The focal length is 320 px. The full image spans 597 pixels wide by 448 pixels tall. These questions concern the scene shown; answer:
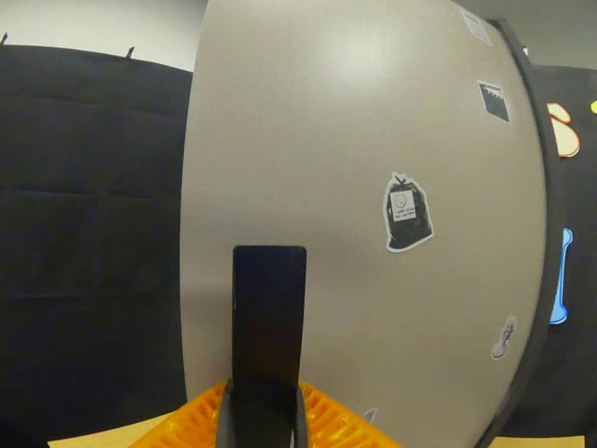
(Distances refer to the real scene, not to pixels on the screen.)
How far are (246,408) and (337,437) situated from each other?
4.5cm

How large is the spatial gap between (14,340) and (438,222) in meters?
0.635

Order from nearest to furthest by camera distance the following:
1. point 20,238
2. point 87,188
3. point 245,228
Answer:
1. point 245,228
2. point 20,238
3. point 87,188

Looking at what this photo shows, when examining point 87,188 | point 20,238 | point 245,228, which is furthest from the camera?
point 87,188

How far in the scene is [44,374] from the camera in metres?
0.357

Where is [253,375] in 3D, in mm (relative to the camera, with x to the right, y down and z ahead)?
(-16, 68, 107)

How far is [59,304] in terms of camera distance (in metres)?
0.411

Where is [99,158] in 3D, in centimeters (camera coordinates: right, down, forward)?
(-38.0, -15.5, 49.7)

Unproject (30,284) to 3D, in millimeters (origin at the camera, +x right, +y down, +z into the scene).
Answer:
(-457, 110, 372)

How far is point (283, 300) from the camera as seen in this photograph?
0.112 meters

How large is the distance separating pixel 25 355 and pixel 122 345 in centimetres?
21.0

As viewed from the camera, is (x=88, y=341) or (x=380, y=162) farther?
(x=88, y=341)

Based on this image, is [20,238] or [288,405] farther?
[20,238]

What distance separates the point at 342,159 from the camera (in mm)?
153

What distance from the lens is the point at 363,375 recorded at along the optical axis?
6.10 inches

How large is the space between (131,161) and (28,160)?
0.714ft

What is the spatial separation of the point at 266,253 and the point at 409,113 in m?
0.129

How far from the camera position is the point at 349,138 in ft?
0.509

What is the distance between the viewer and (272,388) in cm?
10.9

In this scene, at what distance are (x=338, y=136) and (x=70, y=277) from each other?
534mm

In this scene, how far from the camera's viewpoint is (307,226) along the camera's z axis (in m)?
0.146

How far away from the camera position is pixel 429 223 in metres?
0.167

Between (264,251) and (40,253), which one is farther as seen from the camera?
(40,253)
